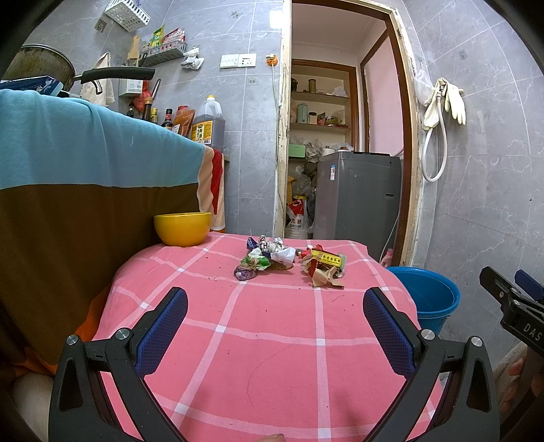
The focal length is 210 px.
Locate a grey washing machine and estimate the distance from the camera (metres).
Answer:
(357, 197), 1.254 metres

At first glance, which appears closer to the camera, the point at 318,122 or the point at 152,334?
the point at 152,334

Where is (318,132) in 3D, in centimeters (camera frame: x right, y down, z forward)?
(48.4, -105.0, 205.2)

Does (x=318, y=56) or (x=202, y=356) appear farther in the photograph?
(x=318, y=56)

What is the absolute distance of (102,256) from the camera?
0.235m

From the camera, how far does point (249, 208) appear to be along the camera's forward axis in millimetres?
910

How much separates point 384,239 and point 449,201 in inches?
24.40

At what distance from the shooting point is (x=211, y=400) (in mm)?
116

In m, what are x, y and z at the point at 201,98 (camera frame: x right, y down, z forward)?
(-0.334, -0.609, 0.796)

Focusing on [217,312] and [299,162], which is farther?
[299,162]

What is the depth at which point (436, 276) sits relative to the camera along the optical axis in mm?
463

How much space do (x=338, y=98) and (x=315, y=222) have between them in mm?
1425

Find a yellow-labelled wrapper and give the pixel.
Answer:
(325, 265)

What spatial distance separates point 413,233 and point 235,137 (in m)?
1.005

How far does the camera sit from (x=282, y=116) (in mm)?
822

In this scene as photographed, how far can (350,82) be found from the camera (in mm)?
1792

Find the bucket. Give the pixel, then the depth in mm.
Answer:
(427, 296), 479 mm

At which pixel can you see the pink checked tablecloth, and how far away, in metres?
(265,340), 0.187 metres

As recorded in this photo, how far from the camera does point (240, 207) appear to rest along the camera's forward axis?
909mm

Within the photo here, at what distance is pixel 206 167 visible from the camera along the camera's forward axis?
601 mm

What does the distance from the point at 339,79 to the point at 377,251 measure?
6.585 feet

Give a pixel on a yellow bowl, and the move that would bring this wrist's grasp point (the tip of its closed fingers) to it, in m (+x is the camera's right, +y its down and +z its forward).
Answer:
[183,228], offset (-0.180, -0.037, 0.261)
